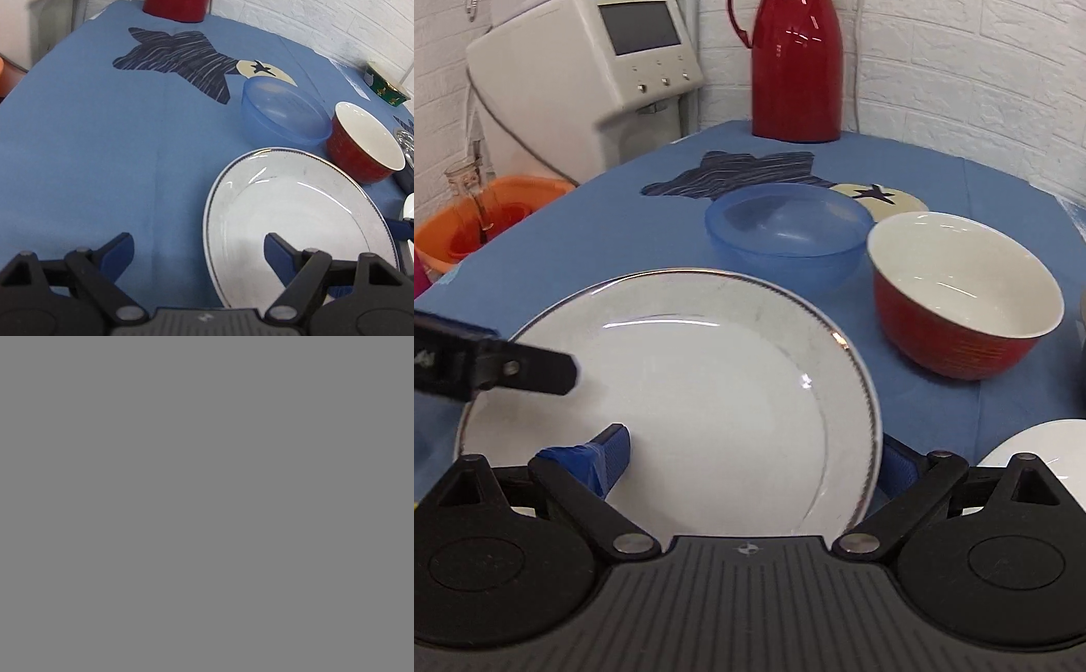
Prompt: If I'm looking through this camera, how far away is the point at (66, 50)? No need to be exact.
Response: ~11 inches

Prompt: If I'm looking through this camera, how far away is the point at (110, 32)? No need to be exact.
Response: ~14 inches

Prompt: If I'm looking through this camera, how far away is the point at (395, 302)? No need to be exact.
Response: ~2 inches

